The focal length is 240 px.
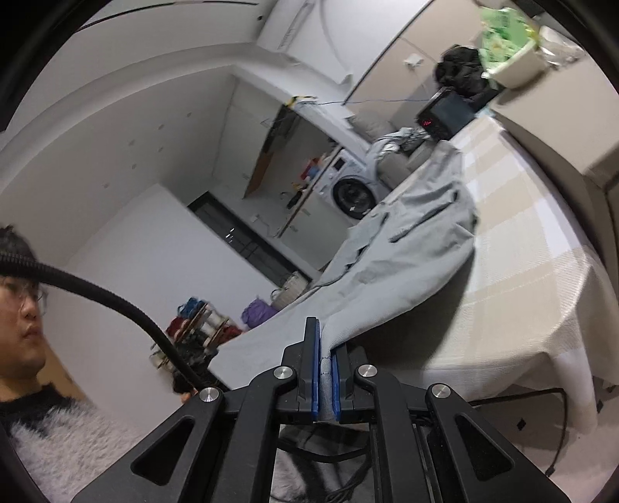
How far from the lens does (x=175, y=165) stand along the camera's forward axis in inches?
97.09

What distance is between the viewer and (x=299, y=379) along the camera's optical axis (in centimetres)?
8.4

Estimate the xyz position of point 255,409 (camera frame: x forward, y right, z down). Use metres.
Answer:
(0.063, -0.020, 0.046)

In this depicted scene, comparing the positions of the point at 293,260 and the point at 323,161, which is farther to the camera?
the point at 293,260

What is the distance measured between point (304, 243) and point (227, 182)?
167.0 centimetres

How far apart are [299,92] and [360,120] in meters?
0.754

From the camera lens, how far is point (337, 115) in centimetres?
217.4

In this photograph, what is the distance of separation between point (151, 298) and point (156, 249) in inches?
21.76

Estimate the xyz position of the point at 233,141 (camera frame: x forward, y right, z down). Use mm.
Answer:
(2916, -1240, -1809)

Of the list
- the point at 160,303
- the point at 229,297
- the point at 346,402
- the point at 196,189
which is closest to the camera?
the point at 346,402

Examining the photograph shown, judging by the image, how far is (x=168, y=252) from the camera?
2.140 m

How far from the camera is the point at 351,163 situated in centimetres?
228.6

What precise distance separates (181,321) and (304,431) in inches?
70.00

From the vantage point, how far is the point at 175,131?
2.013 meters

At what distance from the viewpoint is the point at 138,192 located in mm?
2126

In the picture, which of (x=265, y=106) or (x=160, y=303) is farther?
(x=265, y=106)

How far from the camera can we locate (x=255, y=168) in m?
3.164
